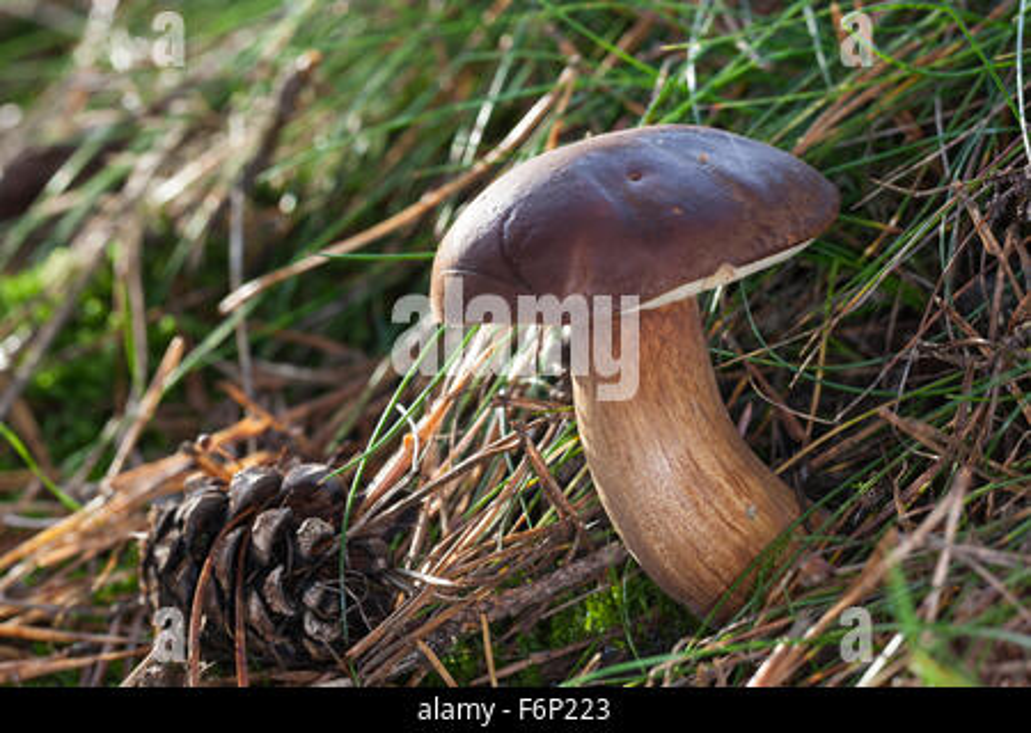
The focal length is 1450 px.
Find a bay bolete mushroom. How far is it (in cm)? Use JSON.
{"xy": [651, 259], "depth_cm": 23.4}
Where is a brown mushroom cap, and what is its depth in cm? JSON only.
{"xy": [633, 218], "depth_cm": 23.8}
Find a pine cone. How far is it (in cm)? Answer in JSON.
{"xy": [271, 564], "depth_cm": 29.6}
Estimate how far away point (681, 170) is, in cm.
24.4
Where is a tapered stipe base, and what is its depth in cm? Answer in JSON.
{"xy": [681, 468], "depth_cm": 26.7}
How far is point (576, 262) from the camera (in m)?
0.237
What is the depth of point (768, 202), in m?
0.242
